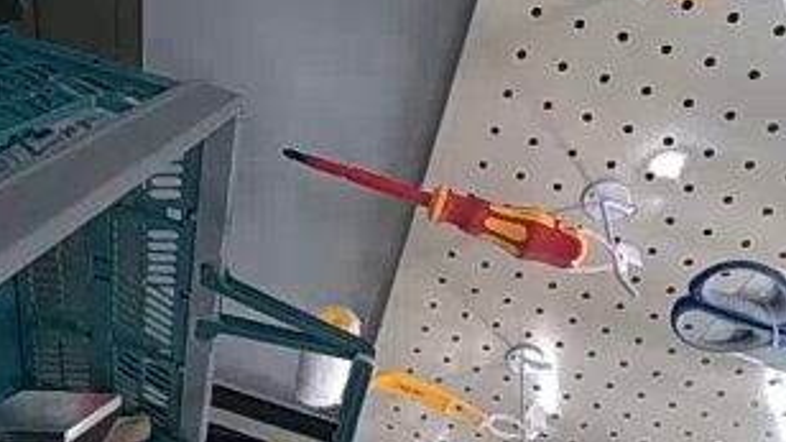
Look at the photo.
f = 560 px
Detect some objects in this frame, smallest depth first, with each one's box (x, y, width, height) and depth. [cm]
orange handled tool: [283, 148, 307, 120], 34.4 cm
metal pegboard hook: [582, 179, 59, 117], 40.8 cm
white cylindrical container: [296, 307, 64, 102], 42.3 cm

